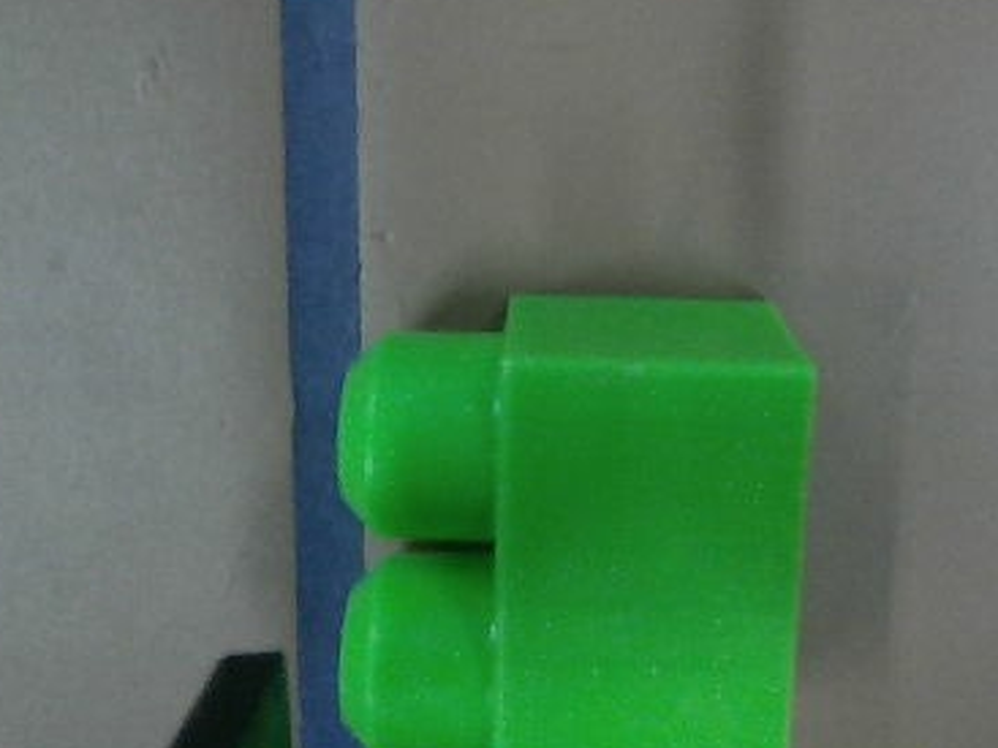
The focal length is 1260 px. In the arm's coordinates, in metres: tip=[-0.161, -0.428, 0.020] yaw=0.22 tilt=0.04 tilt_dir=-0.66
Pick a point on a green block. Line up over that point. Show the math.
Green block: pixel (607, 450)
Going straight down, the gripper lands at: (667, 675)
Offset right in the image ≈ -0.007 m
Offset up in the image ≈ 0.032 m
Image right, in the arm's axes = (cos(yaw), sin(yaw)) = (cos(0.22), sin(0.22)) = (0.976, 0.218)
Image up, in the arm's axes = (-sin(yaw), cos(yaw)) = (-0.218, 0.976)
Move = offset right × image right + offset up × image up = -0.007 × (0.976, 0.218) + 0.032 × (-0.218, 0.976) = (-0.014, 0.030) m
Target = tip + move = (-0.161, -0.428) + (-0.014, 0.030) = (-0.175, -0.398) m
Distance to move = √((-0.014)² + 0.030²) = 0.033 m
Lined up already (within 0.02 m)? 0.033 ≥ 0.02, so no
